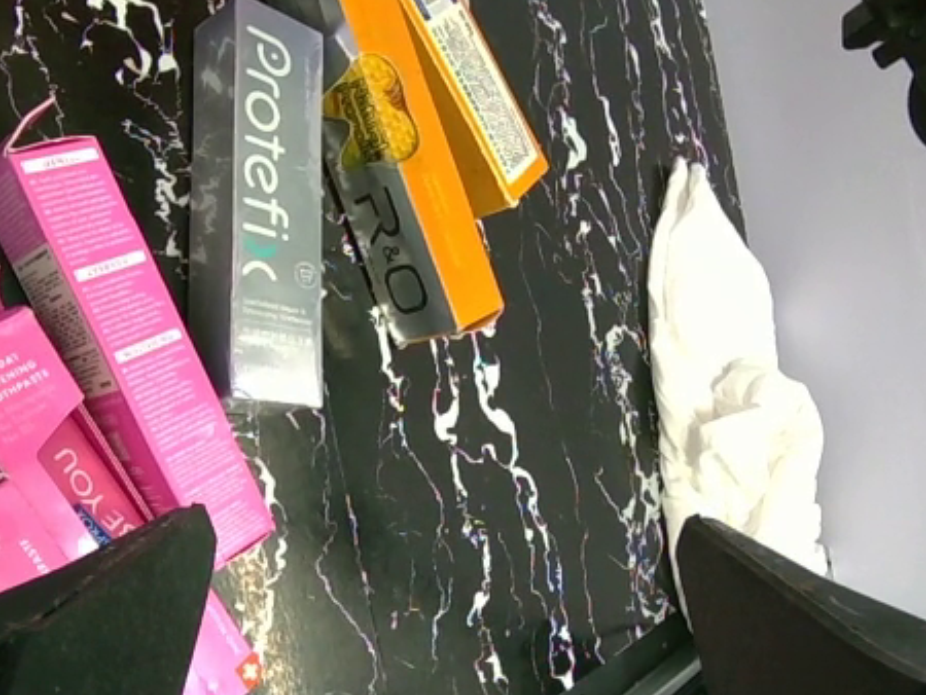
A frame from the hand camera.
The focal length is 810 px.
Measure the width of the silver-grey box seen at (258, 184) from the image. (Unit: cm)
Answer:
5.3 cm
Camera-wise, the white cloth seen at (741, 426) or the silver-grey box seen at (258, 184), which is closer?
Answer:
The silver-grey box
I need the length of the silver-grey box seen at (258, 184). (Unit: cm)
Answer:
16.8 cm
